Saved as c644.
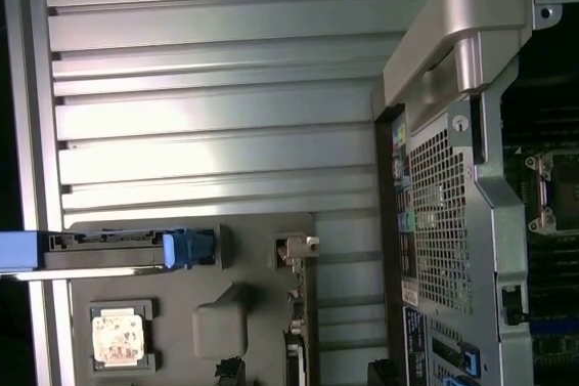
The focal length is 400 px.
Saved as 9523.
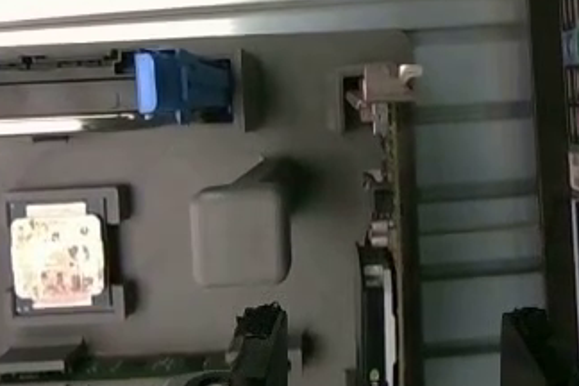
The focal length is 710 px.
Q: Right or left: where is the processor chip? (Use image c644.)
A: Left
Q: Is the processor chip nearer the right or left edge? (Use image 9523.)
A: Left
